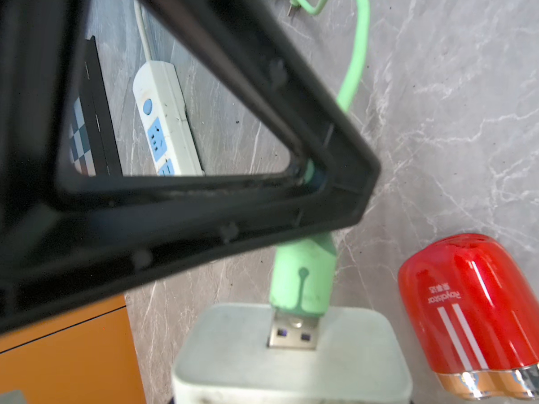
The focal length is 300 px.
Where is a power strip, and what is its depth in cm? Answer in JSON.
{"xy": [160, 103], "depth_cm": 29.6}
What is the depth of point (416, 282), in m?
0.15
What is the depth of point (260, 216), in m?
0.06
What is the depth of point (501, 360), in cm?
12.6
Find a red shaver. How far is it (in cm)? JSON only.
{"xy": [489, 341], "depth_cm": 12.8}
